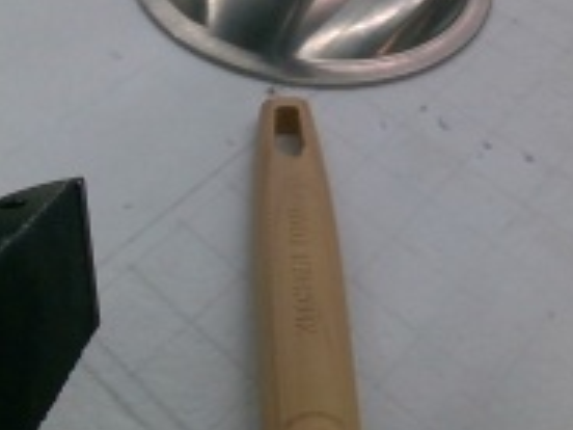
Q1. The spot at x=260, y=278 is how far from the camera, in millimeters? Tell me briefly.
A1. From where the picture was taken, the spot at x=260, y=278 is about 174 mm away.

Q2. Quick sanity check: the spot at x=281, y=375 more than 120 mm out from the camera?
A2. Yes.

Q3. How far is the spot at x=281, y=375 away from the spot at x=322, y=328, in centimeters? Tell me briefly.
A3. The straight-line distance between the spot at x=281, y=375 and the spot at x=322, y=328 is 1.5 cm.

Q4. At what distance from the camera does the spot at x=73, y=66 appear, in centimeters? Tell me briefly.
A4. The range from the camera to the spot at x=73, y=66 is 23.2 cm.

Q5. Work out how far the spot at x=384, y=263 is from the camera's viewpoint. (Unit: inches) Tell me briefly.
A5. Measured from the camera, the spot at x=384, y=263 is 7.7 in away.

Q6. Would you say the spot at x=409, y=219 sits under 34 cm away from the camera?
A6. Yes.

